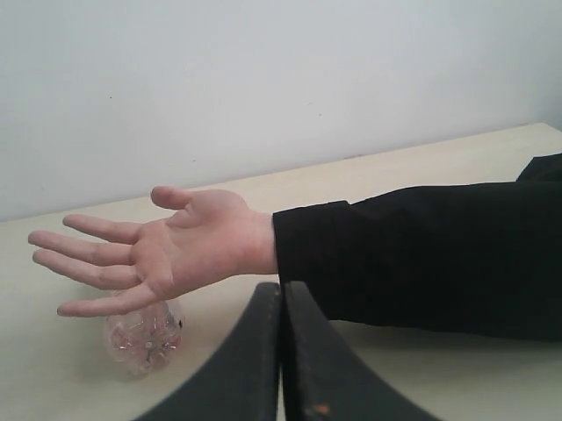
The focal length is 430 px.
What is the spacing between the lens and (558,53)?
634 millimetres

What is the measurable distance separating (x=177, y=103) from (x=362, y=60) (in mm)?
269

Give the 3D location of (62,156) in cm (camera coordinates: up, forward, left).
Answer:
(5.6, 65.8, 32.7)

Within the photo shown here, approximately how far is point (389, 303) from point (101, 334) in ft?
0.965

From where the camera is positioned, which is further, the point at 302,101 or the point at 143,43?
the point at 302,101

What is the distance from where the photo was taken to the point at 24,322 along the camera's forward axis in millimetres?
465

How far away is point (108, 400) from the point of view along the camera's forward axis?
35.8cm

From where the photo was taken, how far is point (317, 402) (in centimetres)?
6.5

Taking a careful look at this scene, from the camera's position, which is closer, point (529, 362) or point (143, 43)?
point (529, 362)

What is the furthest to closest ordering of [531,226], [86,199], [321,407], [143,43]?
[86,199]
[143,43]
[531,226]
[321,407]

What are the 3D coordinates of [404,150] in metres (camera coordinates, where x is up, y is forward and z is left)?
(0.068, 0.690, -0.198)

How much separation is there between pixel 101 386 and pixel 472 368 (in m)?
0.302

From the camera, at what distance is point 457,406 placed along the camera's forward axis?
1.005ft

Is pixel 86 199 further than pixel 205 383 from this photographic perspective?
Yes

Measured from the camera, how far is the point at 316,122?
0.661m

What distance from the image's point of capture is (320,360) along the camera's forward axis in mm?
78

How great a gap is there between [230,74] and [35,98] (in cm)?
27.1

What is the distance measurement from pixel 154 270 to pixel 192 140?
1.272ft

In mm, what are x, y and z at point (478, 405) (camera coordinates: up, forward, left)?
(-148, 305, -138)

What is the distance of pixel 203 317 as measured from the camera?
1.399 ft

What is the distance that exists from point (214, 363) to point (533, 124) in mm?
757

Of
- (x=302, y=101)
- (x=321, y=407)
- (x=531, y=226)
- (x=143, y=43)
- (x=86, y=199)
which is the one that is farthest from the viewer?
(x=86, y=199)

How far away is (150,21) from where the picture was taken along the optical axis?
1.826ft
